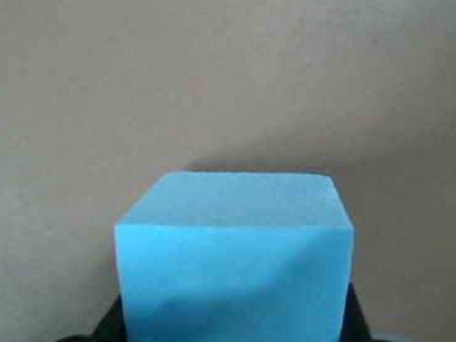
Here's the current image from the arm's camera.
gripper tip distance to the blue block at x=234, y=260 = 0.057 m
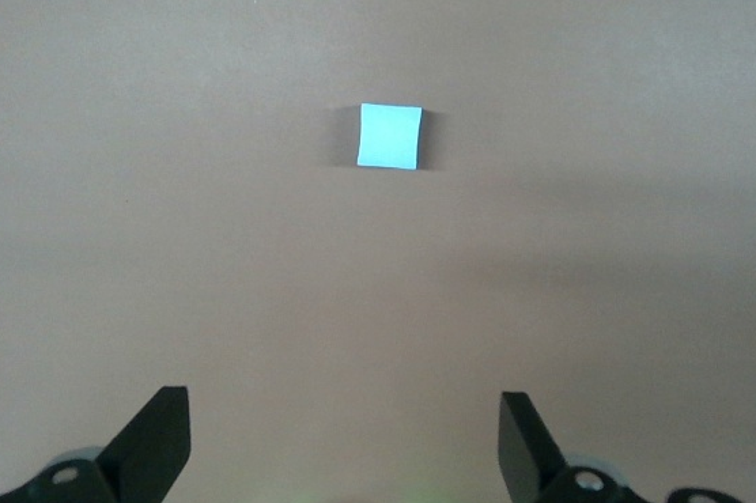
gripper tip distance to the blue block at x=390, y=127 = 0.388 m
